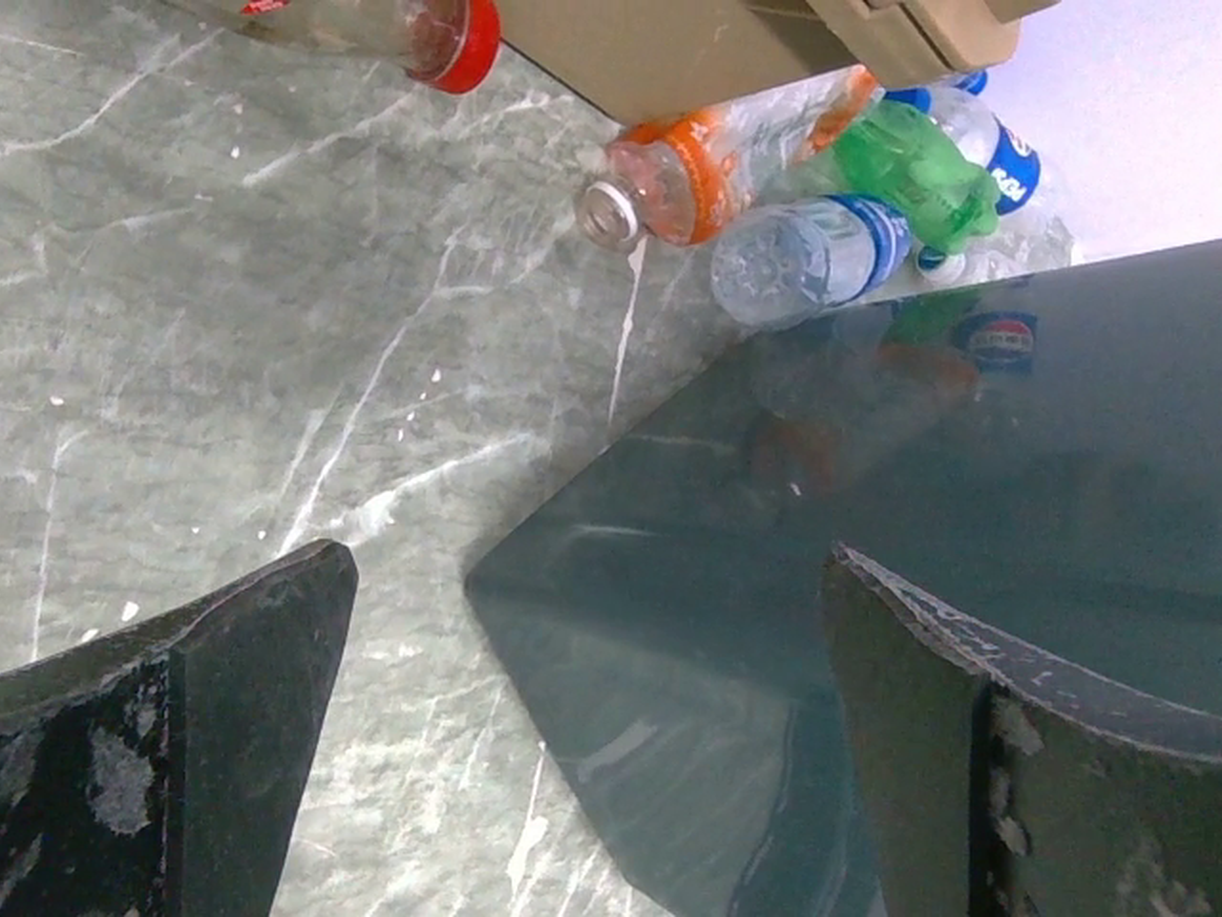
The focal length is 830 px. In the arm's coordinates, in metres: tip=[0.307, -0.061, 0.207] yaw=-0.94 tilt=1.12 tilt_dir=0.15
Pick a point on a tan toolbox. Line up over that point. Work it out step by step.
Tan toolbox: pixel (655, 58)
Spot straight below the gripper: (212, 523)
Offset right in the picture ~ 0.145 m
Offset up in the picture ~ 0.195 m
Picture right, in the arm's axes = (cos(yaw), sin(yaw)) = (cos(-0.94), sin(-0.94)) = (0.590, -0.808)
Picture up, in the arm's axes = (-sin(yaw), cos(yaw)) = (0.808, 0.590)
Move = offset right * picture right + offset up * picture up = 0.145 * (0.590, -0.808) + 0.195 * (0.808, 0.590) = (0.243, -0.002) m
Goal = tip + move = (0.307, -0.061) + (0.243, -0.002) = (0.550, -0.063) m
Distance to move = sqrt(0.243**2 + (-0.002)**2) = 0.243 m
Lined up before the move (within 0.02 m)? 0.243 >= 0.02, so no
